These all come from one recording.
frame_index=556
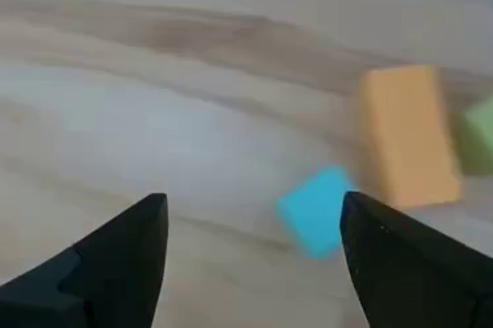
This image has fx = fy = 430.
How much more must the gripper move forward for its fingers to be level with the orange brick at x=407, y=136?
Roughly 7.6 centimeters.
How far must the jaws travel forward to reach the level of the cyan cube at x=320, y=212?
Roughly 6.2 centimeters.
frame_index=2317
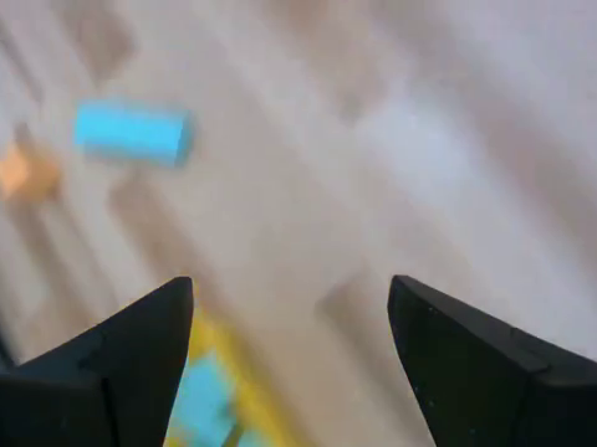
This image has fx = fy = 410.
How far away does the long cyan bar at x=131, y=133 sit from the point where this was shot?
Roughly 28.7 centimeters.
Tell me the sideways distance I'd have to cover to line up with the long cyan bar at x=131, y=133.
9.9 centimeters left.
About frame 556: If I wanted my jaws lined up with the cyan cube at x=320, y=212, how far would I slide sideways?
3.2 centimeters right.
